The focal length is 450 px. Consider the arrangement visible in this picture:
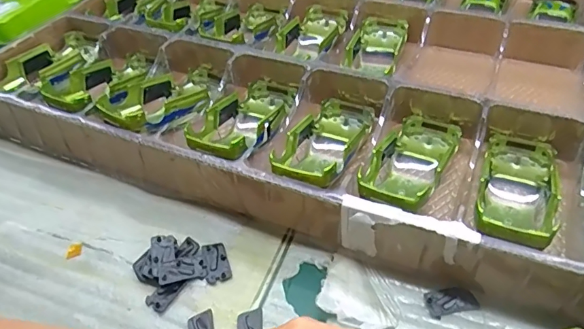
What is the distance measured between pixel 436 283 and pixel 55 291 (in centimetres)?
27.4

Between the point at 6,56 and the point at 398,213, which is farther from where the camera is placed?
the point at 6,56

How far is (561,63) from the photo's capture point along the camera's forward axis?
1.556ft

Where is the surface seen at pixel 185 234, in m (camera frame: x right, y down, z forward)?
(-0.083, 0.055, 0.361)

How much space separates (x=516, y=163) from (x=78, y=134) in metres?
0.381

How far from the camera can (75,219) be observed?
384 mm

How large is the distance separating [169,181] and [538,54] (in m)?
0.404

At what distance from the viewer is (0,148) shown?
454mm

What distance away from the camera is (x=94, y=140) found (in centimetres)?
39.9

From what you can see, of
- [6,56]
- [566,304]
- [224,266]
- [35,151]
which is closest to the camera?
[566,304]

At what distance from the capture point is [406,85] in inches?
15.73

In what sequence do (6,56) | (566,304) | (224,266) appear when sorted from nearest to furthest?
(566,304)
(224,266)
(6,56)

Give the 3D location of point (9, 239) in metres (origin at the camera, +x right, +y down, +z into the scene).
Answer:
(-0.226, 0.060, 0.372)

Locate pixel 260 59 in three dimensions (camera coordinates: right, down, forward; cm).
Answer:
(-3.1, -10.7, 46.0)

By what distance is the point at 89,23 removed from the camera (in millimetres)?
537

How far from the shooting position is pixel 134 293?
0.331 m

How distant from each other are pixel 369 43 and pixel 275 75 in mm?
123

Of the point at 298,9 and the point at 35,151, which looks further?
the point at 298,9

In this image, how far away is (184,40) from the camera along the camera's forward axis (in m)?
0.482

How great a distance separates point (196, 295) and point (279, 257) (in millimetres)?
66

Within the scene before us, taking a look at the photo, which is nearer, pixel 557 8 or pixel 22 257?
pixel 22 257

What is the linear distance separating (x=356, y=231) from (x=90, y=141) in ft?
0.810

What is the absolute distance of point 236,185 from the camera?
34.9 centimetres
